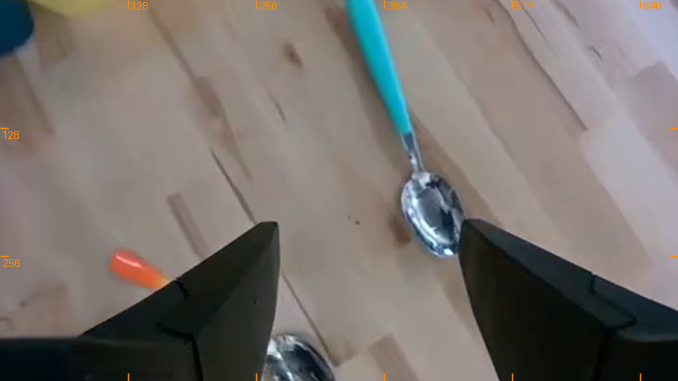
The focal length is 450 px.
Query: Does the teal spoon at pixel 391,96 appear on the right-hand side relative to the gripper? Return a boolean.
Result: True
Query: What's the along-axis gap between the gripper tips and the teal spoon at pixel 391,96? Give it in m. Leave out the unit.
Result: 0.208
